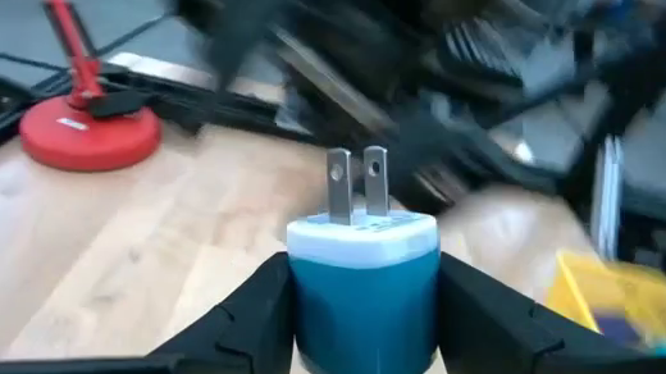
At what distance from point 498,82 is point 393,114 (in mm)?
643

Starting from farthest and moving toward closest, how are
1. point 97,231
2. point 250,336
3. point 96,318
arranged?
point 97,231
point 96,318
point 250,336

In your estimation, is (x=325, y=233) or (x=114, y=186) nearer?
(x=325, y=233)

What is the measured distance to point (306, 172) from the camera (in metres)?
0.529

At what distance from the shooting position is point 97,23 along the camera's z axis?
9.287ft

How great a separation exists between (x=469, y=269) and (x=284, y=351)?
0.144 feet

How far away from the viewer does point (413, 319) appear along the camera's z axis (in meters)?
0.087

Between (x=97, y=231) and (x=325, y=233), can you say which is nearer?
(x=325, y=233)

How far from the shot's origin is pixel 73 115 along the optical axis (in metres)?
0.464

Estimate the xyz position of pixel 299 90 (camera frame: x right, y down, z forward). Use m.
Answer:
(-0.016, -0.046, 0.196)

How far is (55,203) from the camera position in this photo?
39.0cm

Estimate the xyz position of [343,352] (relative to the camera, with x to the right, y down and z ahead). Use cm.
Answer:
(0.2, 3.5, 8.6)

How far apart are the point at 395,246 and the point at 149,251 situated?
34.1 cm

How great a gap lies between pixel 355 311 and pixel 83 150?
44.4 cm

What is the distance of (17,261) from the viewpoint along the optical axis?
329 mm

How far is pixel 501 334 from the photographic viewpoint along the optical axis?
2.68 inches

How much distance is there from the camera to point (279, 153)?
55.3 centimetres
